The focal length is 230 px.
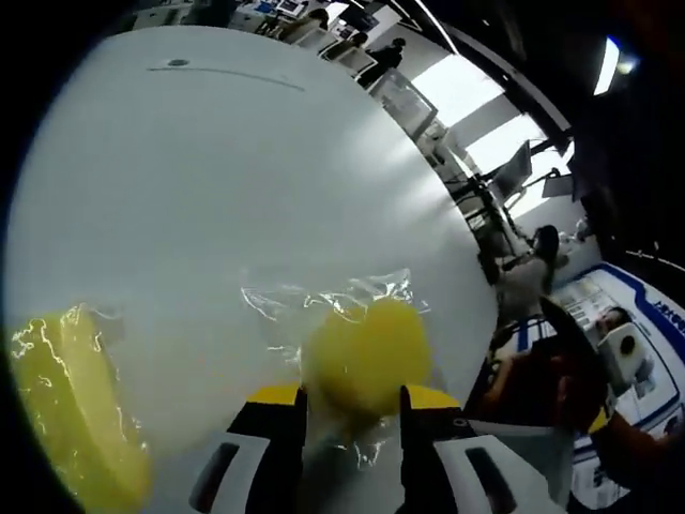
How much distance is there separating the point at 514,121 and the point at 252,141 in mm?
3999

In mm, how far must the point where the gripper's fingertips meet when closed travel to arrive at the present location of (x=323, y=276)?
66

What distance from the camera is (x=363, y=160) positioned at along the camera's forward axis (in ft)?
0.945

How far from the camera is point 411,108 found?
0.976 m

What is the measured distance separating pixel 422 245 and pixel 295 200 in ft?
0.616

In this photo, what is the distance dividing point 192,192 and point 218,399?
0.126m

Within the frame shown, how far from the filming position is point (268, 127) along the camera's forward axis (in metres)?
0.185

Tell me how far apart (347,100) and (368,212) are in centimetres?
34.3

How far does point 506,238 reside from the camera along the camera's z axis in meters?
0.550

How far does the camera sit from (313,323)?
142 millimetres

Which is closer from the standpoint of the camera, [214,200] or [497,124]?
[214,200]

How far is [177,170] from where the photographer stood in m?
0.108

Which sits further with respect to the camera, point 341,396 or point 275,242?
point 275,242

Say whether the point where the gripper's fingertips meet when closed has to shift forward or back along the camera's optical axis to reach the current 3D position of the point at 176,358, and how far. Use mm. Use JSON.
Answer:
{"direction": "back", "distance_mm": 45}

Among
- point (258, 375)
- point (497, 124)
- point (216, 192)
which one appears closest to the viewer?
point (258, 375)

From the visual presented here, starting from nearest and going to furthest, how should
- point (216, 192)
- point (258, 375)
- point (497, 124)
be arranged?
point (258, 375) < point (216, 192) < point (497, 124)

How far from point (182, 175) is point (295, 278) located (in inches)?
4.43

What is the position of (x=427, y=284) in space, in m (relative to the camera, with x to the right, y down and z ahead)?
(0.090, 0.010, 0.265)

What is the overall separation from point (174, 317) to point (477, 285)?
19.10 inches

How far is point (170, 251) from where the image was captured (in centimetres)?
9.5

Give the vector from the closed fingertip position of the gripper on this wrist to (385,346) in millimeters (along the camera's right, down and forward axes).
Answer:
(21, -9, 2)

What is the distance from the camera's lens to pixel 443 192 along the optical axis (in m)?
0.536

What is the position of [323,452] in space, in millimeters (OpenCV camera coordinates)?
(-18, 108, 107)

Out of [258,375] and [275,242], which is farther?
[275,242]

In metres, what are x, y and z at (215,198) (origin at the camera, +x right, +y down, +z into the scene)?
(-0.092, -0.052, 0.125)

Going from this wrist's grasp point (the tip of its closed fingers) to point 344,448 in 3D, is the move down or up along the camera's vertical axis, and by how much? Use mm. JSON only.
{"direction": "down", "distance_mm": 62}

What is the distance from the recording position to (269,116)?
0.632 feet
